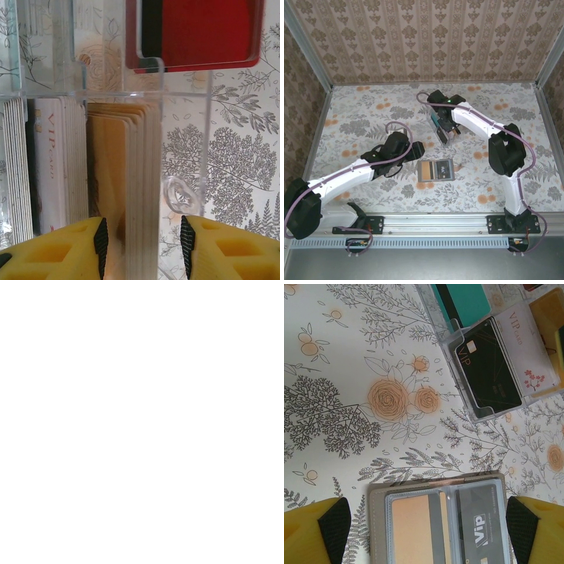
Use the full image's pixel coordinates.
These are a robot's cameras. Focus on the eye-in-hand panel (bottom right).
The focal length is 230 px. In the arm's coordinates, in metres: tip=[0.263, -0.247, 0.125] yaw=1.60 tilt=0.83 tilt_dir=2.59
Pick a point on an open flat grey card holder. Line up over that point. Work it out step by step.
Open flat grey card holder: at (377, 517)
Going straight down, the gripper lands at: (358, 491)
Error right in the image ≈ 0.015 m
Error up in the image ≈ -0.021 m
Image right, in the arm's axes = (cos(yaw), sin(yaw)) = (cos(1.60), sin(1.60)) = (-0.029, 1.000)
Image up, in the arm's axes = (-sin(yaw), cos(yaw)) = (-1.000, -0.029)
Move = error right × image right + error up × image up = 0.015 × (-0.029, 1.000) + (-0.021) × (-1.000, -0.029) = (0.021, 0.016) m
Target = tip + move = (0.263, -0.247) + (0.021, 0.016) = (0.284, -0.231) m
Length of the move = √(0.021² + 0.016²) = 0.026 m
Already lined up (within 0.02 m)? 0.026 ≥ 0.02, so no
